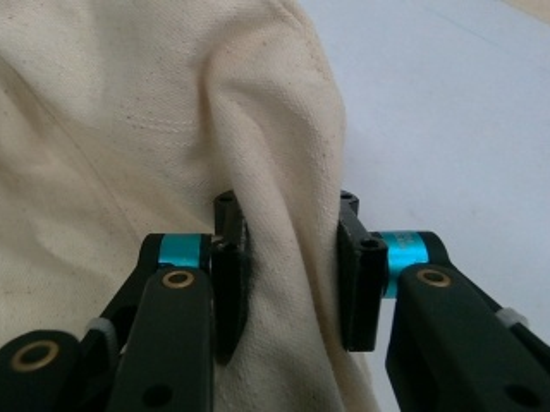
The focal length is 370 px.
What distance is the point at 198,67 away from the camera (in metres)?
0.110

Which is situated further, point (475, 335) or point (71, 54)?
point (71, 54)

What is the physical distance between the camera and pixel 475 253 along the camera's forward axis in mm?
136

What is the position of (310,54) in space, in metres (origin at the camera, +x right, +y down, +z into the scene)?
(0.010, -0.043, 0.107)

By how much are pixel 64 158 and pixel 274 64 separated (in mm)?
76

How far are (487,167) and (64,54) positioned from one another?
0.512 ft

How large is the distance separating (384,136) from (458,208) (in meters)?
0.038

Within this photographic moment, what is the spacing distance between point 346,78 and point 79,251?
0.404 ft

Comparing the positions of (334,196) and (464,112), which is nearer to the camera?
(334,196)

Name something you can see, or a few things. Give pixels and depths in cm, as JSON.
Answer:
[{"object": "cloth", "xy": [95, 155], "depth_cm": 11.9}]

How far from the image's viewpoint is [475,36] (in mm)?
173

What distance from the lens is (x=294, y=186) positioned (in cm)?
9.4

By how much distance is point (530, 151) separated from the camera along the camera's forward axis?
15.2 cm

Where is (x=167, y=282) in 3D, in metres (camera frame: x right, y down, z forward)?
(-0.020, 0.014, 0.068)

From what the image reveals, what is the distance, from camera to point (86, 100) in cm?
11.4

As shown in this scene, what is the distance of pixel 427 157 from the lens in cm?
14.9

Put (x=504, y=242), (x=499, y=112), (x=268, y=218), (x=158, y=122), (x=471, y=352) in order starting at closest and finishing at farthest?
(x=471, y=352), (x=268, y=218), (x=158, y=122), (x=504, y=242), (x=499, y=112)

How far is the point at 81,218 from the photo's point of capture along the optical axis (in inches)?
4.44
